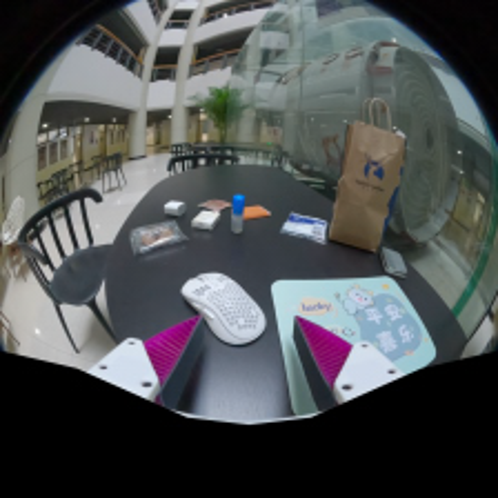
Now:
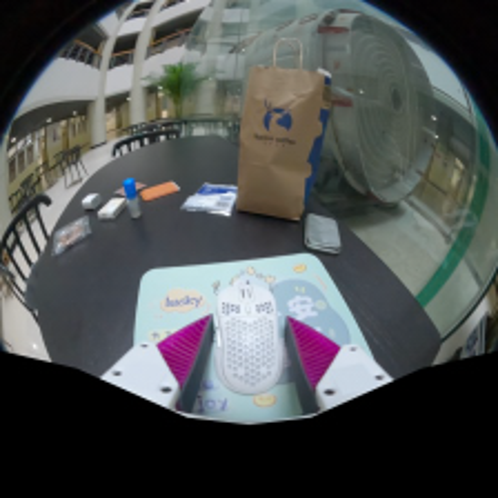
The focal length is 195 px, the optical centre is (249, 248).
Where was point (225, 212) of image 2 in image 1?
[321, 240]
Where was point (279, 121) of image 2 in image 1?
[374, 172]
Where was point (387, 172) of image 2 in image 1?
[421, 212]
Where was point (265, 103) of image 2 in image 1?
[365, 155]
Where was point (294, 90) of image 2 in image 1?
[386, 148]
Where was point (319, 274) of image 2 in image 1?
[397, 291]
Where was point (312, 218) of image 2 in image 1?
[385, 251]
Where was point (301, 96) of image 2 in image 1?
[390, 154]
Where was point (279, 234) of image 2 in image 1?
[365, 261]
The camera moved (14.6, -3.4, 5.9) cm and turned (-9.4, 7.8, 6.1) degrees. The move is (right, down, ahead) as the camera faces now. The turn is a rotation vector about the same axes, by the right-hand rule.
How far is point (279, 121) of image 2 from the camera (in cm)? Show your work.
In image 1: (374, 172)
Lens distortion: too large to triangulate
Depth by eye ≈ 25.3 cm
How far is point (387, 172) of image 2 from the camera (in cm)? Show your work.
In image 1: (421, 212)
Lens distortion: too large to triangulate
Depth by eye ≈ 152.0 cm
